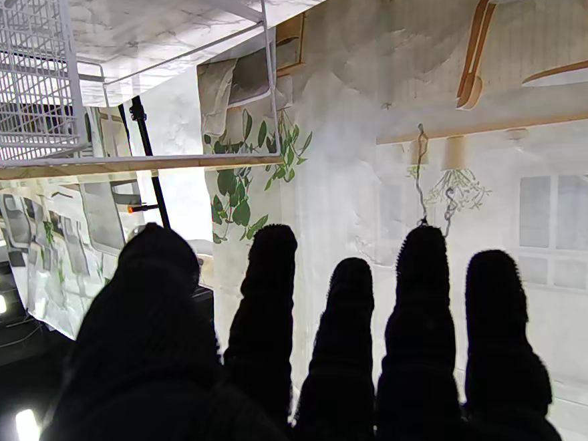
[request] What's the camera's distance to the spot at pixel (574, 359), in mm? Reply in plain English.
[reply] The depth of the spot at pixel (574, 359) is 431mm.
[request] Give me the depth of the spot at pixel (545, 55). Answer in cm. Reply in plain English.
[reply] From the lens, the spot at pixel (545, 55) is about 45.4cm away.
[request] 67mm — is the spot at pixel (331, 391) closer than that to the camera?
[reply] No
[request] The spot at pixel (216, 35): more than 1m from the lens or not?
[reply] No
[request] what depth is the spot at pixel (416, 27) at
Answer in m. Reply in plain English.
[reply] The spot at pixel (416, 27) lies at roughly 0.580m from the camera.
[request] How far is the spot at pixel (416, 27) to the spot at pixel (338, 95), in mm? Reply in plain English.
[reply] The segment joining the spot at pixel (416, 27) and the spot at pixel (338, 95) has a length of 175mm.
